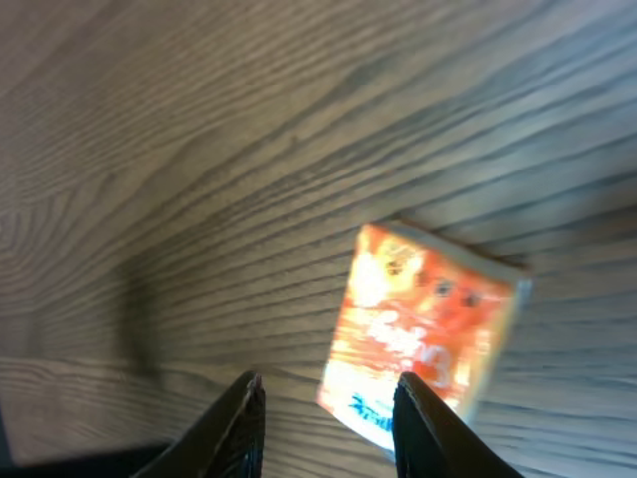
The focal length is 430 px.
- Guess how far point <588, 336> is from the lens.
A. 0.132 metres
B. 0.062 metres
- A
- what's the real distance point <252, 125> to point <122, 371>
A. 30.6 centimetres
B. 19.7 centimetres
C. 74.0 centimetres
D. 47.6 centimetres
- B
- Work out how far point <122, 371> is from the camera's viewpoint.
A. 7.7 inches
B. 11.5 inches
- B
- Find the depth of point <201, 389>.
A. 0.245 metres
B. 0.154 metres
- A
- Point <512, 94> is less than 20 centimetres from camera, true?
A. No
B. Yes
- B
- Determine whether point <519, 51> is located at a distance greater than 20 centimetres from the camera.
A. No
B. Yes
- A
